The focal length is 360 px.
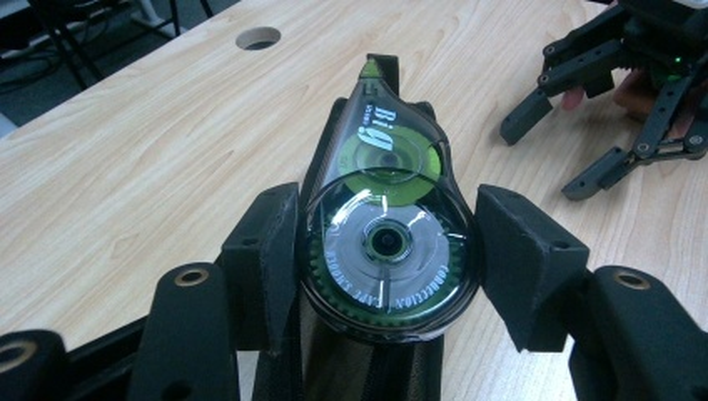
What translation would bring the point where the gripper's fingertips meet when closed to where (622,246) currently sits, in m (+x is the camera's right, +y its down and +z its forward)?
(0.155, 0.022, 0.107)

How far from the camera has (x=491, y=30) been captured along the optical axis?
1.240 feet

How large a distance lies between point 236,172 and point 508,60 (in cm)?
27.1

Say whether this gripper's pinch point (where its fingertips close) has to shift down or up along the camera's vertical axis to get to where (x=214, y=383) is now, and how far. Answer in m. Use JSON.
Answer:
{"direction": "down", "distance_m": 0.017}

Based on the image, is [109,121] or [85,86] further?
[85,86]

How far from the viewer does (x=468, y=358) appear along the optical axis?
18.6 centimetres

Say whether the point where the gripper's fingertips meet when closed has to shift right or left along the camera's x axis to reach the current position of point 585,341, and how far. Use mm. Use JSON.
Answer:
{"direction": "right", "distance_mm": 33}

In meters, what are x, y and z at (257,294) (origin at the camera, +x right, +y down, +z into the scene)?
(-0.019, 0.019, 0.071)

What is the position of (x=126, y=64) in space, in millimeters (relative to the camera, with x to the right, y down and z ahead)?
(-934, -560, 1481)

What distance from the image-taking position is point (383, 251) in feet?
0.292

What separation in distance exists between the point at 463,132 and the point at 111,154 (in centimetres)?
28.7

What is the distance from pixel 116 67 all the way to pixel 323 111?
1.569 m

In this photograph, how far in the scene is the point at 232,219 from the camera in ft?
0.812

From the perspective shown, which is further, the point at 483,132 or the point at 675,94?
the point at 483,132

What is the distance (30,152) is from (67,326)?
0.597 ft

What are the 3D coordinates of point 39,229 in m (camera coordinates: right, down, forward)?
(-0.220, 0.021, 0.252)

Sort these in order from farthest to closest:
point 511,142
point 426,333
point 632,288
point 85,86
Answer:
point 85,86 > point 511,142 > point 426,333 > point 632,288

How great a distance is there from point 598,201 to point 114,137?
379mm

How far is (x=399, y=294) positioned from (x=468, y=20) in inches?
15.49

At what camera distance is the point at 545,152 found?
27.0 centimetres

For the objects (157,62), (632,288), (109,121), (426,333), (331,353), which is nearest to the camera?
(632,288)

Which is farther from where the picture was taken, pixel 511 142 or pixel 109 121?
pixel 109 121

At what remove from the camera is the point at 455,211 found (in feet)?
0.301

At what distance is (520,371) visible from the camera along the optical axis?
181 mm

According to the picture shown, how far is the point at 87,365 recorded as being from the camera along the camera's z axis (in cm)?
6.0

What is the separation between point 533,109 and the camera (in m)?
0.256

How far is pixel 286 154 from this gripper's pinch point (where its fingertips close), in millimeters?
187
